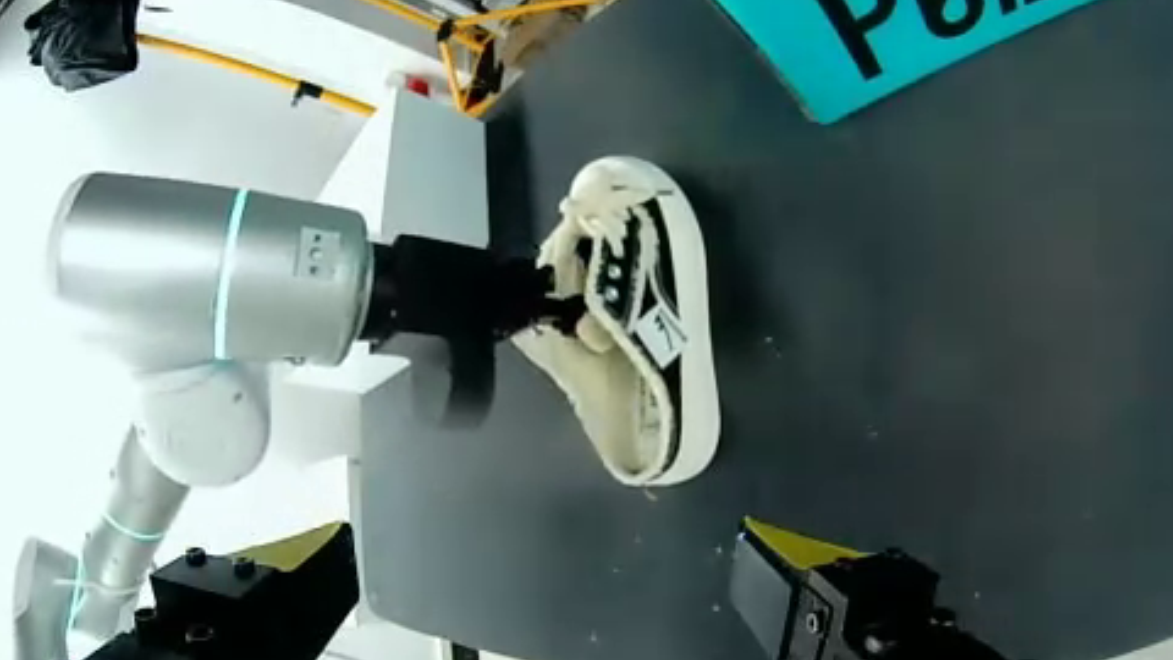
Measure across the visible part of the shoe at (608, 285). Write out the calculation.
True span ≈ 22.8 cm
Edge pixels: (597, 161), (626, 483)
Span in the image = √((626 - 597)² + (483 - 161)²) = 323 px
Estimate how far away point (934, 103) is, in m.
0.24
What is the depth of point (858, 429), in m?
0.26
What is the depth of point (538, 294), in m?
0.33
